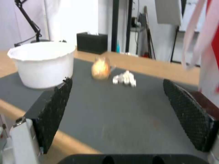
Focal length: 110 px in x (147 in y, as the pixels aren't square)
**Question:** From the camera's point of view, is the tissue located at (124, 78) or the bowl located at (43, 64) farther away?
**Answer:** The tissue

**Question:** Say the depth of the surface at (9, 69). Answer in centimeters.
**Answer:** ~50.2 centimeters

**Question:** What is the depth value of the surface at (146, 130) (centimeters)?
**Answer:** ~28.1 centimeters

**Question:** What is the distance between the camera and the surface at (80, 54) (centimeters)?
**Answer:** ~78.5 centimeters

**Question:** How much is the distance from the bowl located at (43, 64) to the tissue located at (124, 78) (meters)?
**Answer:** ~0.295 meters

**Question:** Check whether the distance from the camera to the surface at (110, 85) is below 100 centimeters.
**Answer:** Yes

